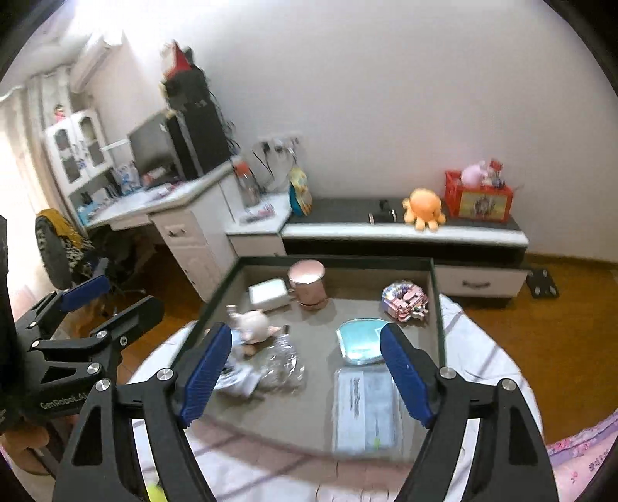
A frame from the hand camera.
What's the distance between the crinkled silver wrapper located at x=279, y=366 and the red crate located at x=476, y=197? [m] 1.059 m
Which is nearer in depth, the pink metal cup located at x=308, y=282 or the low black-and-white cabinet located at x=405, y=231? The pink metal cup
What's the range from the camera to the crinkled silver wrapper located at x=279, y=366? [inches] 9.8 in
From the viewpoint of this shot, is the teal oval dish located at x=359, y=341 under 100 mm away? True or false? False
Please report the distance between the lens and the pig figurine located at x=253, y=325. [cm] 27.0 cm
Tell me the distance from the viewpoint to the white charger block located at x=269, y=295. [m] 0.323 m
